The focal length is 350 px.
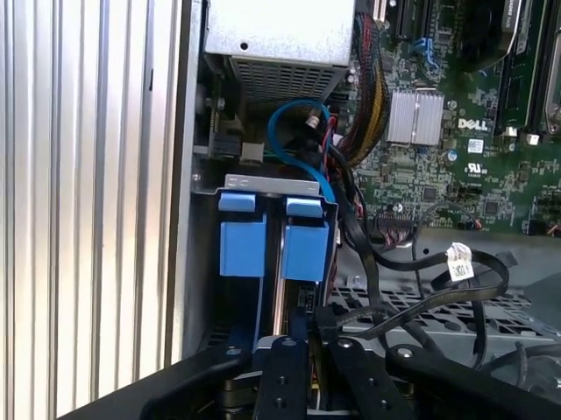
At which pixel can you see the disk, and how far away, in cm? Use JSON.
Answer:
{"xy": [279, 278], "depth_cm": 17.3}

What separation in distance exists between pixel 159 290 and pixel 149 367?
0.258 ft

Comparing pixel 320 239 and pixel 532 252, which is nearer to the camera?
pixel 320 239

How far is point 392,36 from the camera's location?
28.4cm

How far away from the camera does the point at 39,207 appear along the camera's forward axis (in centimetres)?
31.7

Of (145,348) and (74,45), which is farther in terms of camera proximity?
(145,348)

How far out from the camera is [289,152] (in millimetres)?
227

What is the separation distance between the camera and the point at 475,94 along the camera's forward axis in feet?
0.958

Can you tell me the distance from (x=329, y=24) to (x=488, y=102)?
0.705 ft

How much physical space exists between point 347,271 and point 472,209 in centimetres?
12.3

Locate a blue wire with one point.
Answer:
[273,131]

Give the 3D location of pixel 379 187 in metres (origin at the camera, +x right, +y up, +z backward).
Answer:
(0.085, 0.023, -0.300)

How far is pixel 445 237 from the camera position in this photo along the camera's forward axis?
1.044 ft

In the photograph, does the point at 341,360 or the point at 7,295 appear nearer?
the point at 341,360

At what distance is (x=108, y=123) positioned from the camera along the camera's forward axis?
312 mm

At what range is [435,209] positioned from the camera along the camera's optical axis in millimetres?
304

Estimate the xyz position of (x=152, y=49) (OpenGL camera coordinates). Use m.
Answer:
(-0.114, 0.147, -0.306)

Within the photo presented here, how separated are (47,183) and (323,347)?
31.0cm

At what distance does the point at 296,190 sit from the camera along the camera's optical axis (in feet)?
0.534
